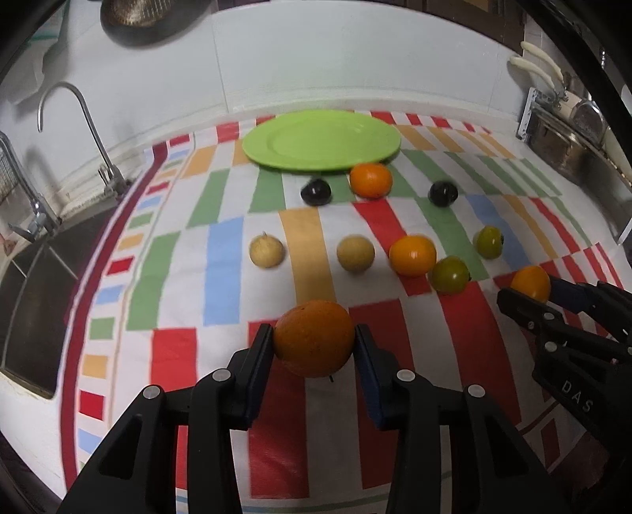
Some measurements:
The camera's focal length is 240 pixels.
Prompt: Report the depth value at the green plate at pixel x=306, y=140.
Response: About 31.6 centimetres.

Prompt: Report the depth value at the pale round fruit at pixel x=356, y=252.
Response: About 16.5 centimetres.

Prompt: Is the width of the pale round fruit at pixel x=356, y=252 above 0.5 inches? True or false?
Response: True

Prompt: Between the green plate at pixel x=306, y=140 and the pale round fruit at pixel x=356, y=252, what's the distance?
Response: Roughly 23.3 centimetres in a straight line.

